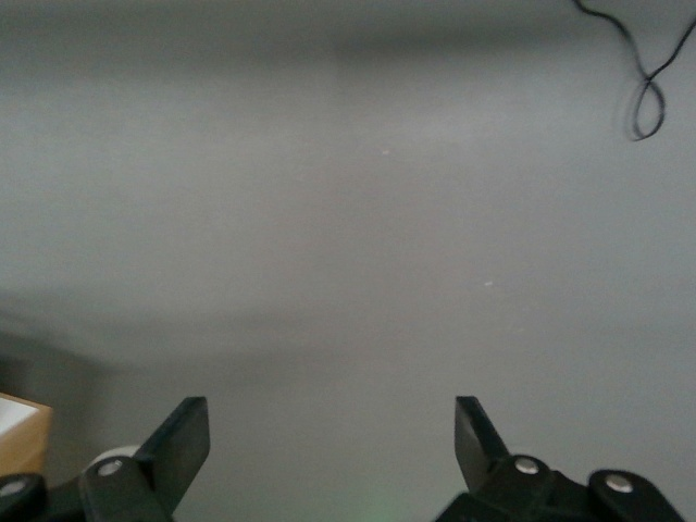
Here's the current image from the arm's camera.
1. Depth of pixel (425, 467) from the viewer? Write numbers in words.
Sixty-six centimetres.
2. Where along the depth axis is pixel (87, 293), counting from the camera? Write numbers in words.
Sixty-two centimetres.
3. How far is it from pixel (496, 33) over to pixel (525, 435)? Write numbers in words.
Fifty-eight centimetres.
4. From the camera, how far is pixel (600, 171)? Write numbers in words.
Fifty-six centimetres.
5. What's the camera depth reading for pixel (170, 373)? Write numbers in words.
Sixty-four centimetres.
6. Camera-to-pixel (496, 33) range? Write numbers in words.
Fifty-four centimetres.
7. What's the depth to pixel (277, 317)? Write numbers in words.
Sixty-two centimetres.
